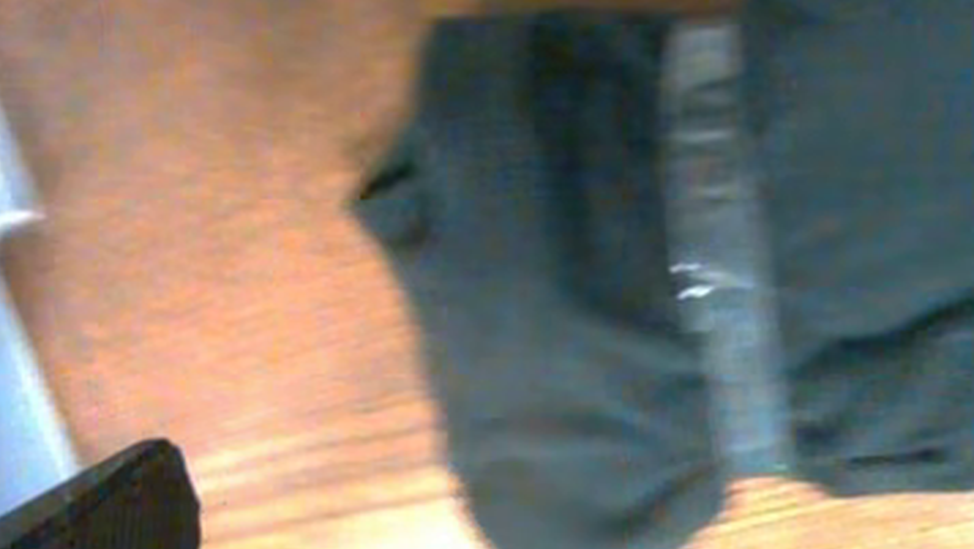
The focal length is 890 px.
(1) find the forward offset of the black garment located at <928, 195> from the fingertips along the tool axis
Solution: 3.3 inches
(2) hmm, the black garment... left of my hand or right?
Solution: Right
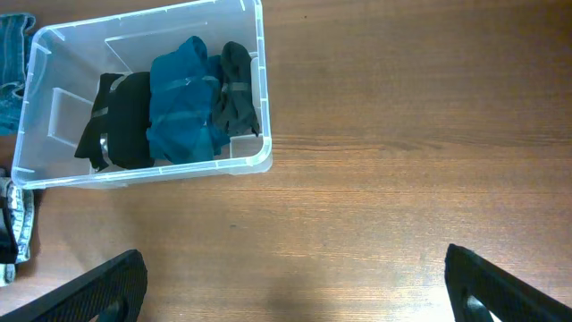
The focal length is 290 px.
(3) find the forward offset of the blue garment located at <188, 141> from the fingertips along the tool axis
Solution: 14.9 inches
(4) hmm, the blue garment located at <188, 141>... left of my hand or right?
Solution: Left
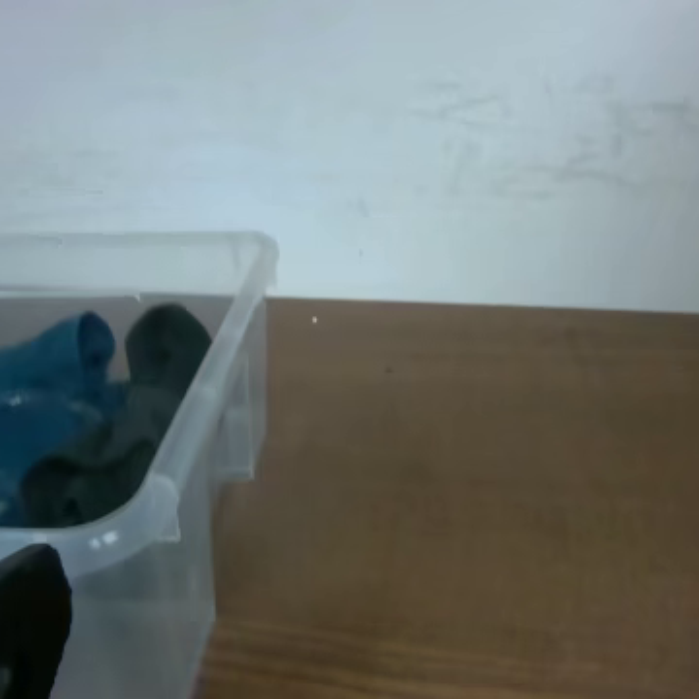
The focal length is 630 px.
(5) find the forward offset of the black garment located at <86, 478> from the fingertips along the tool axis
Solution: 5.5 inches
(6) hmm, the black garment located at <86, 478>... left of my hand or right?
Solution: Left
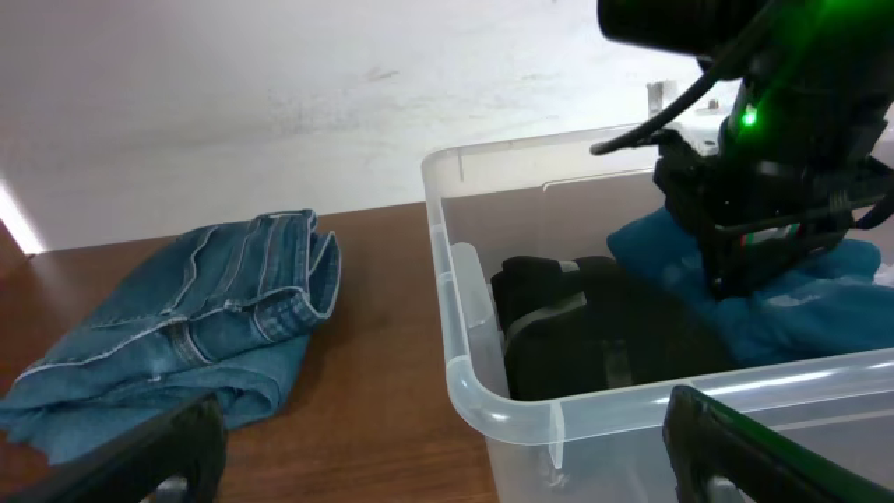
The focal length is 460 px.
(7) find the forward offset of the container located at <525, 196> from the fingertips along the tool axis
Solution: 11.6 inches
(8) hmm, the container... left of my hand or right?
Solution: Right
